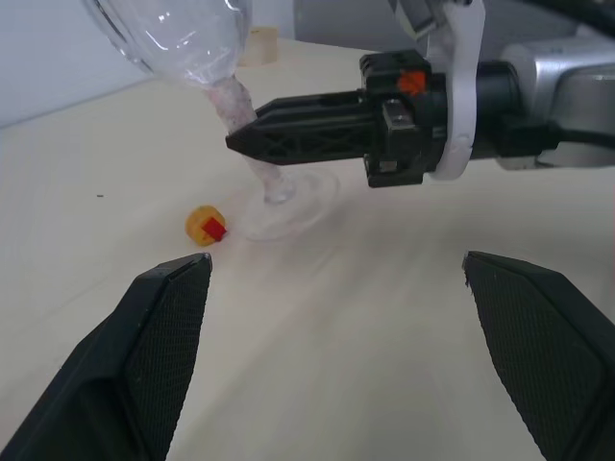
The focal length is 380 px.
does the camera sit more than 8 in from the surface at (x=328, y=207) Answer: Yes.
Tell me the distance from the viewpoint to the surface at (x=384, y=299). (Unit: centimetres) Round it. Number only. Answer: 24
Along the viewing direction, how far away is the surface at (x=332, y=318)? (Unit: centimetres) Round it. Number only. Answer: 24
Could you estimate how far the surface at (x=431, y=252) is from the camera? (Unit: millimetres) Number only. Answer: 274
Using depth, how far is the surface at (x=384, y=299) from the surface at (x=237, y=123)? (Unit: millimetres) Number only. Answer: 143
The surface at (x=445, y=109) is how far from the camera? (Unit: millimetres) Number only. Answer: 162
